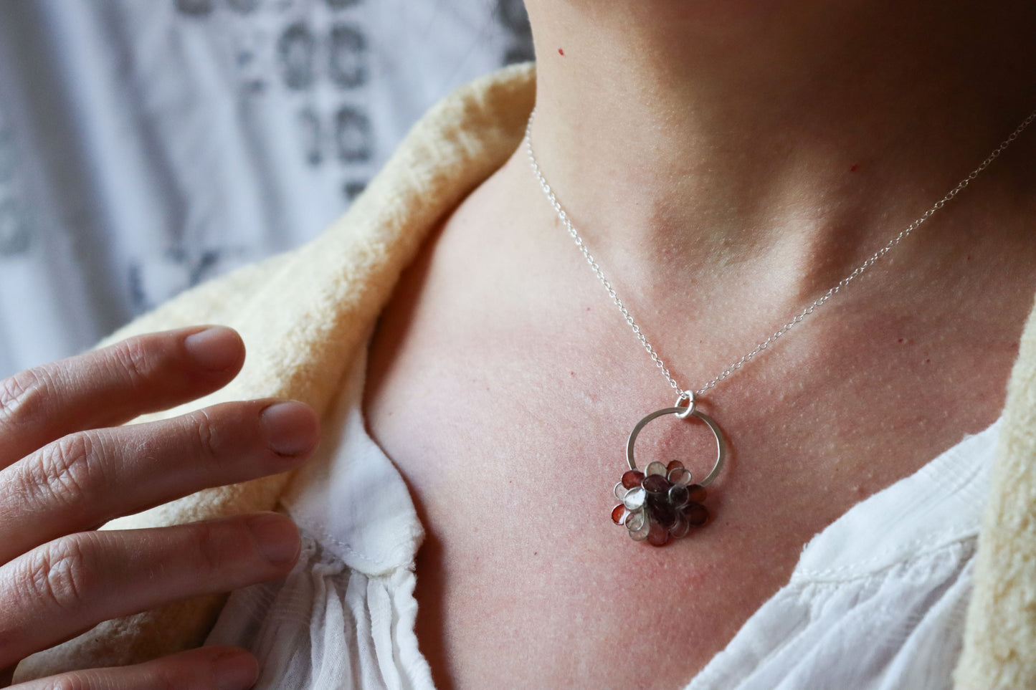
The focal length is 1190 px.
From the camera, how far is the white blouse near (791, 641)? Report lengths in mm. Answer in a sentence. From where the picture was taken, the white blouse near (791, 641) is about 258mm away.
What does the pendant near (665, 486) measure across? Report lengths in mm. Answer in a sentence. The real width of the pendant near (665, 486) is roughly 22mm.
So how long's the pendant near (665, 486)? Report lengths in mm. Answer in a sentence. Measured along its longest side, the pendant near (665, 486) is about 38mm.
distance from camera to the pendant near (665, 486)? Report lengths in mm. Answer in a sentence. The pendant near (665, 486) appears at a camera distance of 287mm.
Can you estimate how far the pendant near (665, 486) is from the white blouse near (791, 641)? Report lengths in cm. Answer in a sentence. Between the white blouse near (791, 641) and the pendant near (665, 486), the distance is 4.8cm.
